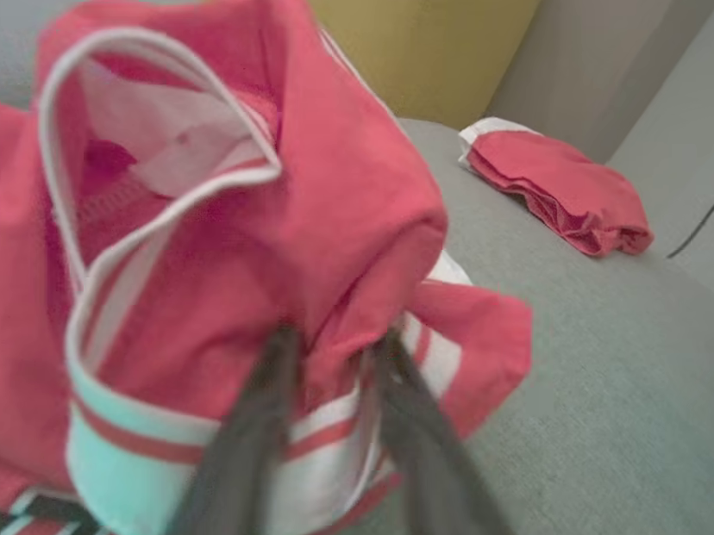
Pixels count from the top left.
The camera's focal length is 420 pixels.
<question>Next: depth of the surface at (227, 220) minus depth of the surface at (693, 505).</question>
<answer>Around -10.3cm.</answer>
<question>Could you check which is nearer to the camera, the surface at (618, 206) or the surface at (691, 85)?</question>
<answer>The surface at (618, 206).</answer>
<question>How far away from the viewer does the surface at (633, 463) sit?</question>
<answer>Around 19.2cm.</answer>
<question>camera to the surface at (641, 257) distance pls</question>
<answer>Around 41.3cm.</answer>
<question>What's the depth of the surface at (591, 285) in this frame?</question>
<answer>Around 31.1cm.</answer>
